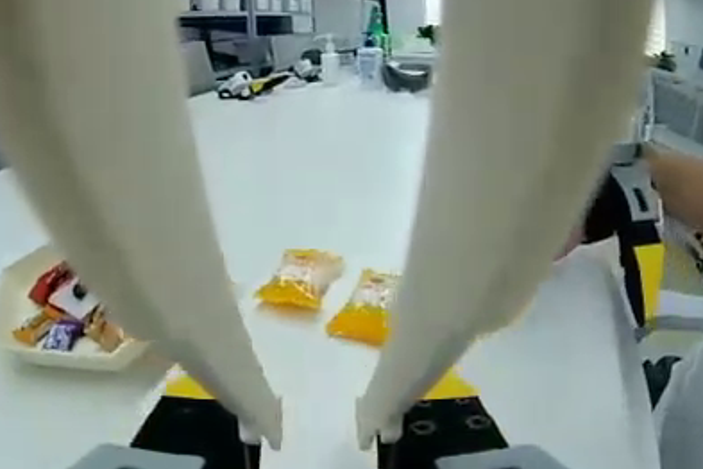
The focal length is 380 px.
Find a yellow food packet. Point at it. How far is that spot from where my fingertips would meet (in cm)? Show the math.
Where the fingertips would meet: pixel (310, 341), depth ≈ 12.4 cm
Yellow food packet: pixel (306, 271), depth ≈ 27.6 cm
Forward = object depth - fingertip depth = 27.6 - 12.4 = 15.2 cm
Right of the fingertips ≈ -0.6 cm
Down from the fingertips ≈ 0.5 cm
Straight-line distance = √(forward² + right² + down²) = √(15.2² + (-0.6)² + 0.5²) = 15.2 cm
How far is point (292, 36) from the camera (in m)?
3.169
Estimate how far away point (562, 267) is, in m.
0.276
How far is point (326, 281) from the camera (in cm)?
28.2
